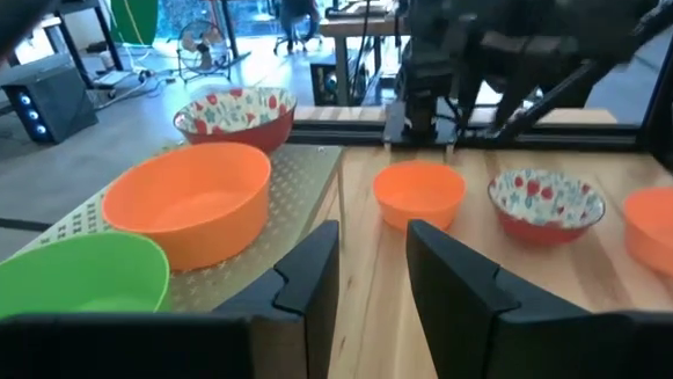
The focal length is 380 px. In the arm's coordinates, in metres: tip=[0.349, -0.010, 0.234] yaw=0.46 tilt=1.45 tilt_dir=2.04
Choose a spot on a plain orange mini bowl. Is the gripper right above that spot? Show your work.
Plain orange mini bowl: pixel (188, 199)
Going straight down, the gripper lands: below the picture
Gap right in the picture ≈ -0.150 m
Gap up in the picture ≈ 0.185 m
Picture right, in the arm's axes = (cos(yaw), sin(yaw)) = (cos(0.46), sin(0.46)) = (0.896, 0.444)
Picture up, in the arm's axes = (-sin(yaw), cos(yaw)) = (-0.444, 0.896)
Move = gap right · picture right + gap up · picture up = -0.150 · (0.896, 0.444) + 0.185 · (-0.444, 0.896) = (-0.217, 0.099) m
Target = tip + move = (0.349, -0.010) + (-0.217, 0.099) = (0.132, 0.089) m
Distance to move = √((-0.217)² + 0.099²) = 0.239 m
Lined up (within 0.02 m)? 0.239 ≥ 0.02, so no
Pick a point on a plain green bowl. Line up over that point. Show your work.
Plain green bowl: pixel (95, 272)
Going straight down, the gripper lands: below the picture
Gap right in the picture ≈ -0.165 m
Gap up in the picture ≈ 0.082 m
Picture right, in the arm's axes = (cos(yaw), sin(yaw)) = (cos(0.46), sin(0.46)) = (0.896, 0.444)
Picture up, in the arm's axes = (-sin(yaw), cos(yaw)) = (-0.444, 0.896)
Move = gap right · picture right + gap up · picture up = -0.165 · (0.896, 0.444) + 0.082 · (-0.444, 0.896) = (-0.184, 0.000) m
Target = tip + move = (0.349, -0.010) + (-0.184, 0.000) = (0.165, -0.010) m
Distance to move = √((-0.184)² + 0.000²) = 0.184 m
Already lined up (within 0.02 m)? 0.184 ≥ 0.02, so no
